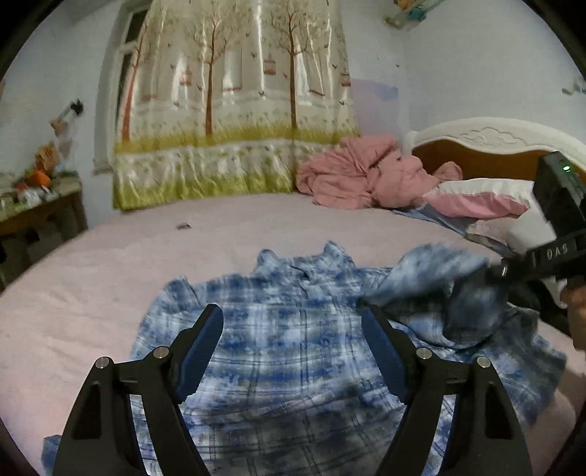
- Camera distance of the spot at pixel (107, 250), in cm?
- It's roughly 53.8 cm from the lens.
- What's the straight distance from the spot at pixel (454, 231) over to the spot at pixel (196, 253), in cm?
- Straight line: 85.1 cm.
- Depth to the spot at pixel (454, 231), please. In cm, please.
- Roughly 66.8 cm.
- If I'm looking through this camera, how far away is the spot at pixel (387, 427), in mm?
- Depth: 129 mm.
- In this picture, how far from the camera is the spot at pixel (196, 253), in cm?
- Close to 53.5 cm.
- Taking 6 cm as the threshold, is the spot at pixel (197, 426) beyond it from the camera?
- yes
